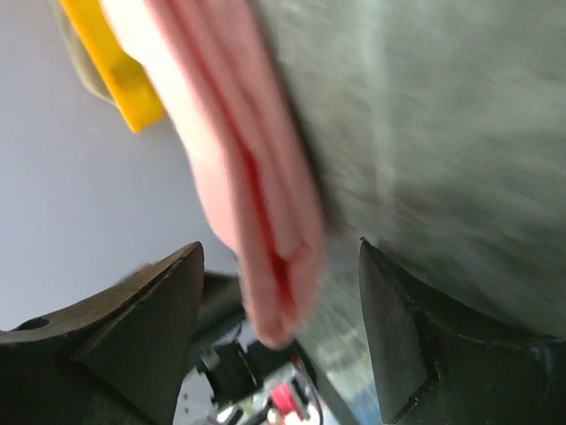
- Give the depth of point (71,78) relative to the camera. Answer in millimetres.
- 727 millimetres, roughly.
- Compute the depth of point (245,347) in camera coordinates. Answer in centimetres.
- Around 63.6 centimetres.
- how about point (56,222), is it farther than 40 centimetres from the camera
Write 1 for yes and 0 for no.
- 1
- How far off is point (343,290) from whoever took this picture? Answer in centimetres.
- Approximately 21.6 centimetres.
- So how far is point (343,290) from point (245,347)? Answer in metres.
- ~0.462 metres
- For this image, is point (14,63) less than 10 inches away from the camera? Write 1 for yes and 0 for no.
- 0
